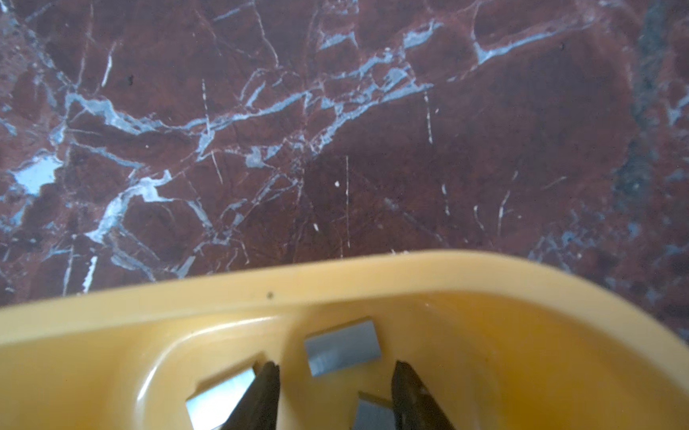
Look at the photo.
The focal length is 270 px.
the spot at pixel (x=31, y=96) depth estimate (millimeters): 116
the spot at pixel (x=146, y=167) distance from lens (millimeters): 112
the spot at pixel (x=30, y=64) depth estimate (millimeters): 118
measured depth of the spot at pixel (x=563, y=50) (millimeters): 117
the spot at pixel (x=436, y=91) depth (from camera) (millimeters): 115
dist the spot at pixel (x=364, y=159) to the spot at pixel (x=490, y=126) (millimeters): 53
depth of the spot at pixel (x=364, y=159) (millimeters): 112
